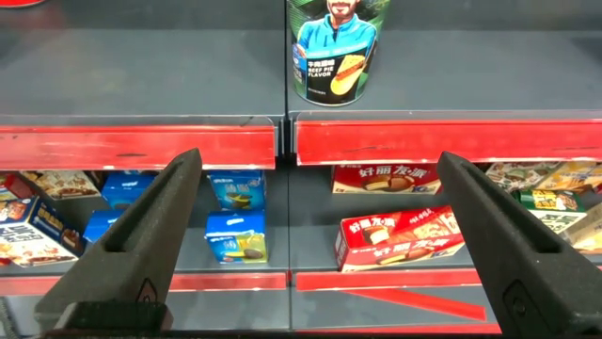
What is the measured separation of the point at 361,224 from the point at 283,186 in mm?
199

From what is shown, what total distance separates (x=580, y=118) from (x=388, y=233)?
11.43 inches

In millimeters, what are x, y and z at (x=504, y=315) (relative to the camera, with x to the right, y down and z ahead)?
(57, 41, 84)

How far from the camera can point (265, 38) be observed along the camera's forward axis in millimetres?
332

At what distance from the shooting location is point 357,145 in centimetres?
26.0

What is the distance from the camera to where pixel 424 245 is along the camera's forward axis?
498mm

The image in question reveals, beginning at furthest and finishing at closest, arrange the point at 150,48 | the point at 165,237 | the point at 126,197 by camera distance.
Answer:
the point at 126,197, the point at 150,48, the point at 165,237

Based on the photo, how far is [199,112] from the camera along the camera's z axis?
262 millimetres

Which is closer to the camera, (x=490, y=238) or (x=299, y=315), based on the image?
(x=490, y=238)

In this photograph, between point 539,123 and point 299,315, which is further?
point 299,315

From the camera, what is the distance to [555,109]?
0.847 ft

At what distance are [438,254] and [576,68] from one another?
344mm

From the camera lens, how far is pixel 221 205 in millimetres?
547

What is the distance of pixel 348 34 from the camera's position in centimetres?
20.9

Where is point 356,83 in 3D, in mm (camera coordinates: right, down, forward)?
(45, -68, 245)

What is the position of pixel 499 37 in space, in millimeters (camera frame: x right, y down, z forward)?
(212, -140, 323)

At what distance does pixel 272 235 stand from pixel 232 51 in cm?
35.7

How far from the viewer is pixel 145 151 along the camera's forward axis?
26.6 cm

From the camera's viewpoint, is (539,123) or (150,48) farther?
(150,48)

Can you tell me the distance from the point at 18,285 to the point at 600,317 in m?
0.753

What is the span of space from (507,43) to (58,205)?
72.5 centimetres

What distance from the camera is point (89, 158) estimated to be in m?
0.270

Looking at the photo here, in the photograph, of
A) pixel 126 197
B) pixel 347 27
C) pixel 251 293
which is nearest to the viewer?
pixel 347 27
